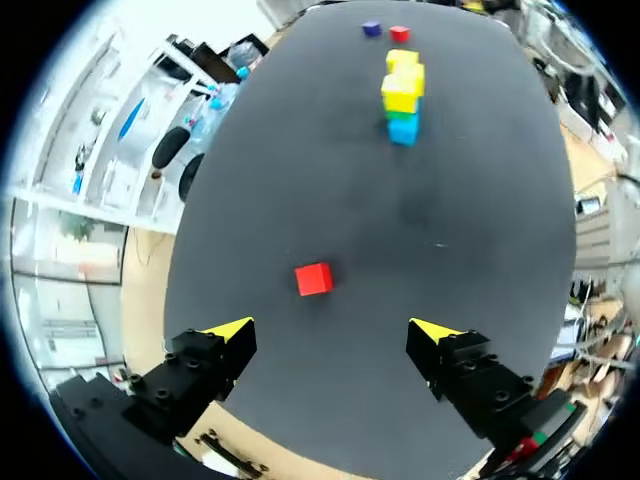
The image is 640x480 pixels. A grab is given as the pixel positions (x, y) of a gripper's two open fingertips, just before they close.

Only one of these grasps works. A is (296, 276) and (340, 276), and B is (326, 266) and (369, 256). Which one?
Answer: A

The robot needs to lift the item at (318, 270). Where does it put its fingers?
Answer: [[309, 260], [327, 299]]

